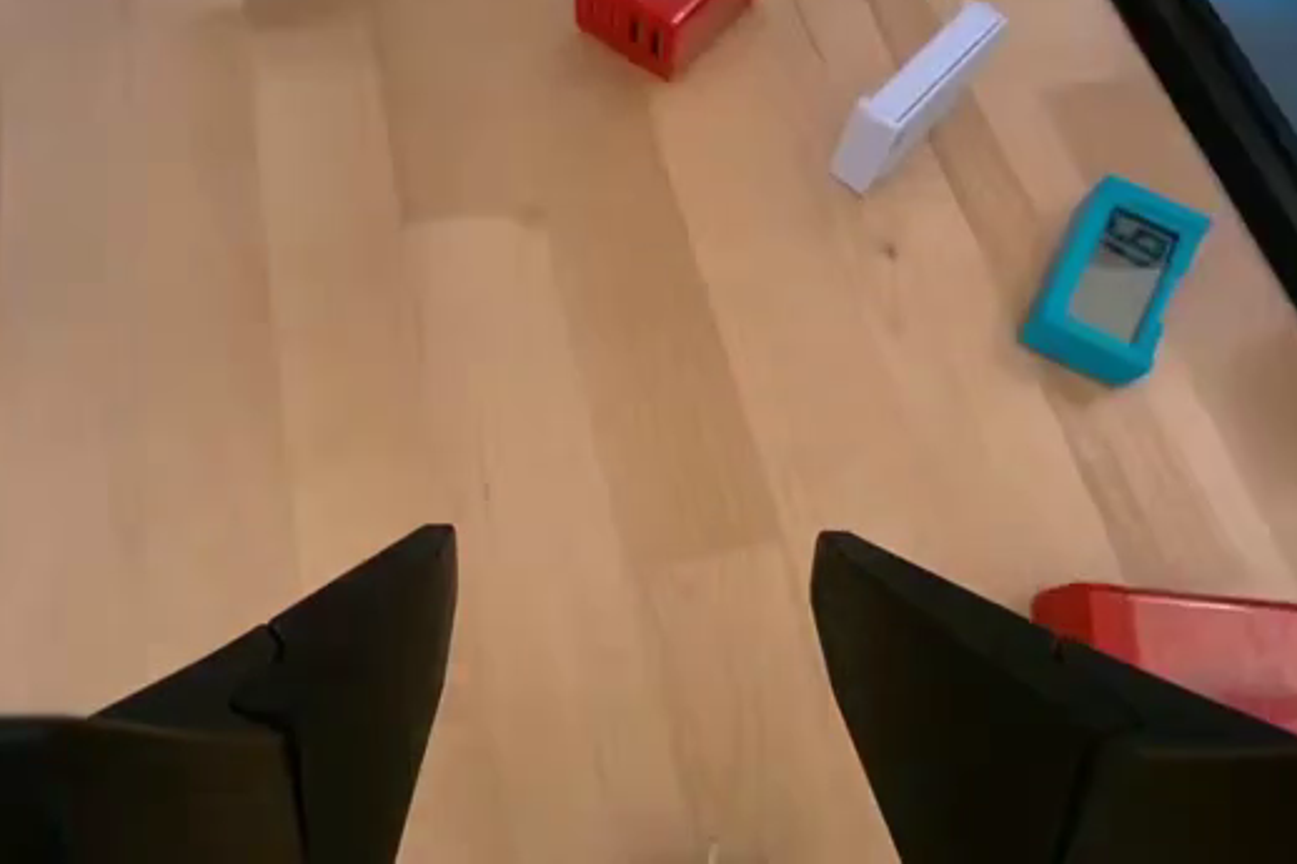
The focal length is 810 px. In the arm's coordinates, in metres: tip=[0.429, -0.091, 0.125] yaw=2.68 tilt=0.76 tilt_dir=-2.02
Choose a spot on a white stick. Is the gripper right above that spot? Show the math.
White stick: at (917, 93)
Spot straight below the gripper: (601, 670)
Error right in the picture ≈ 0.101 m
Error up in the picture ≈ 0.169 m
Picture right, in the arm's axes = (cos(yaw), sin(yaw)) = (cos(2.68), sin(2.68)) = (-0.895, 0.445)
Picture up, in the arm's axes = (-sin(yaw), cos(yaw)) = (-0.445, -0.895)
Move = error right · picture right + error up · picture up = 0.101 · (-0.895, 0.445) + 0.169 · (-0.445, -0.895) = (-0.166, -0.106) m
New position = tip + move = (0.429, -0.091) + (-0.166, -0.106) = (0.263, -0.197) m
Distance to move = √((-0.166)² + (-0.106)²) = 0.197 m
Lined up (within 0.02 m)? 0.197 ≥ 0.02, so no
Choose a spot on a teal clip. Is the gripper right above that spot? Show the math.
Teal clip: at (1112, 274)
Spot straight below the gripper: (601, 670)
Error right in the picture ≈ 0.165 m
Error up in the picture ≈ 0.118 m
Picture right, in the arm's axes = (cos(yaw), sin(yaw)) = (cos(2.68), sin(2.68)) = (-0.895, 0.445)
Picture up, in the arm's axes = (-sin(yaw), cos(yaw)) = (-0.445, -0.895)
Move = error right · picture right + error up · picture up = 0.165 · (-0.895, 0.445) + 0.118 · (-0.445, -0.895) = (-0.200, -0.032) m
New position = tip + move = (0.429, -0.091) + (-0.200, -0.032) = (0.229, -0.123) m
Distance to move = √((-0.200)² + (-0.032)²) = 0.203 m
Lined up (within 0.02 m)? 0.203 ≥ 0.02, so no
